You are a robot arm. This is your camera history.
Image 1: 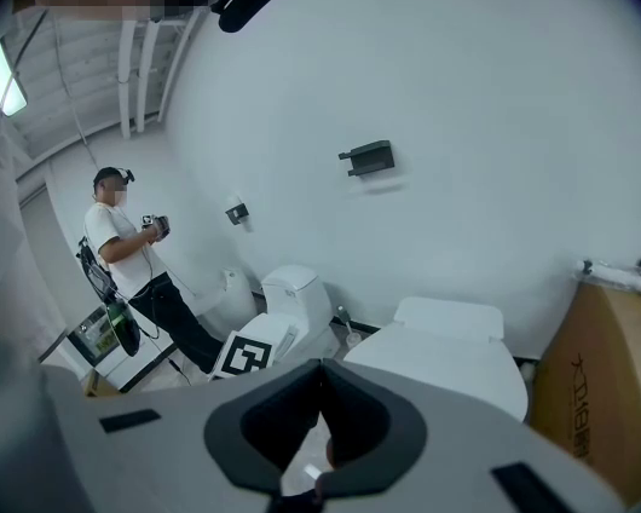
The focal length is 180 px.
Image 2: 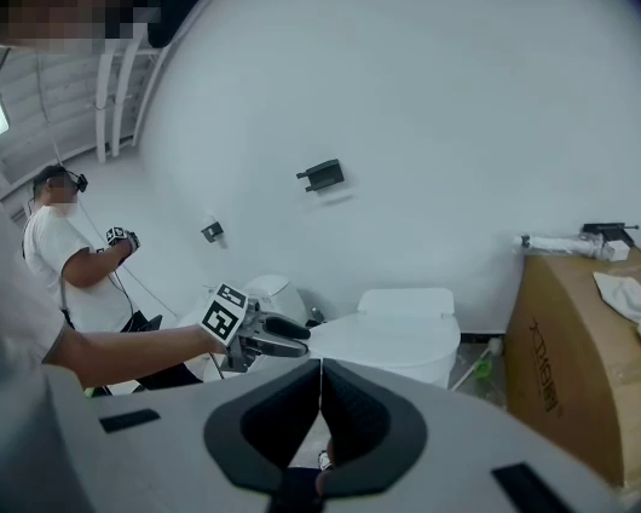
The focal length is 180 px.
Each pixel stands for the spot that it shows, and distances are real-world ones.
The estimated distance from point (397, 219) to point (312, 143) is fifty centimetres.
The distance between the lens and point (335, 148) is seventy-one centimetres.
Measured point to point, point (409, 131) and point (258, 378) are seventy-nine centimetres apart.
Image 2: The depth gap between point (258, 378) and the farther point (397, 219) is sixty-seven centimetres.
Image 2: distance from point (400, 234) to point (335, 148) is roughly forty-six centimetres
